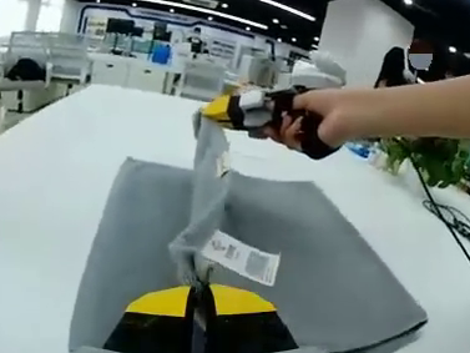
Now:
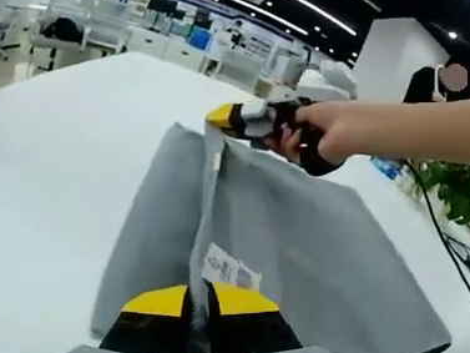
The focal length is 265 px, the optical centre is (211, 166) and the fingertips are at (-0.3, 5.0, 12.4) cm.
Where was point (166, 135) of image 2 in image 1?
[122, 170]
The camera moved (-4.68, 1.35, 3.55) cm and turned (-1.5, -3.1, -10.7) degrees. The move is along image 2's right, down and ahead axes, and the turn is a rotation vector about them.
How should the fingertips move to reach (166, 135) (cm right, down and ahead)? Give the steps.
Same point in image 1: (122, 170)
Lens distortion: too large to triangulate
Depth by eye ≈ 36.8 cm
Right of the camera = (x - centre x) · depth / focal length = (166 - 211) · 36.8 / 265 = -6.2 cm
Down from the camera = (y - centre y) · depth / focal length = (135 - 166) · 36.8 / 265 = -4.3 cm
From the fingertips = (right, down, depth) - fingertips = (-6.2, -4.3, 36.8) - (-0.3, 5.0, 12.4) = (-5.9, -9.3, 24.4) cm
If I closed now, would that point be between the fingertips? no
